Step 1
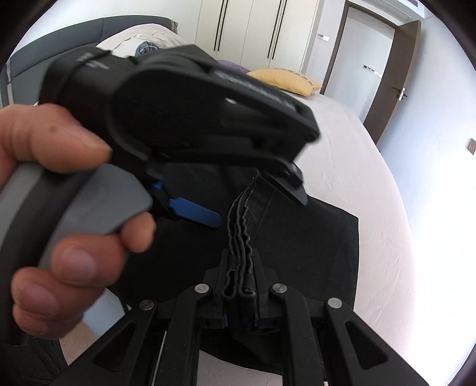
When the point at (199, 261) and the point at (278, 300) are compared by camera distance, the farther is the point at (199, 261).
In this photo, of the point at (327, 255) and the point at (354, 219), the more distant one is the point at (354, 219).
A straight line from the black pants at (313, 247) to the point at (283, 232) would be 33 mm long.
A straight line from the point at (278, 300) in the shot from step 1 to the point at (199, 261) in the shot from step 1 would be 96 mm long.
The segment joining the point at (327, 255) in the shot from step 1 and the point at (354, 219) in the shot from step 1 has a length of 88 mm.
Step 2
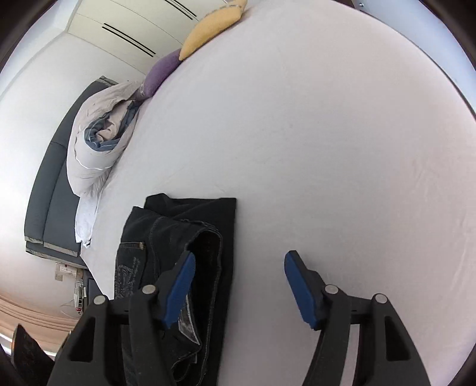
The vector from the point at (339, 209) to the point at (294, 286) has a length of 72 mm.
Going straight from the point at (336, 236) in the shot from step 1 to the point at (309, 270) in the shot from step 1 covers 52 mm.
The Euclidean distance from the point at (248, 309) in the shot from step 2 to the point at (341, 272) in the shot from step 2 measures 87 mm.
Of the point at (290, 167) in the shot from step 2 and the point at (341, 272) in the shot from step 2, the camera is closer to the point at (341, 272) in the shot from step 2.
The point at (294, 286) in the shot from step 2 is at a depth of 95 mm.
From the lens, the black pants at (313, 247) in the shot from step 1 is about 167 mm away.
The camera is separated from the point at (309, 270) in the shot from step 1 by 155 mm.
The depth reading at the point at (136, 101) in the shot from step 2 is 976 mm.
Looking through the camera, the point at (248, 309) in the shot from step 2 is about 146 mm away.
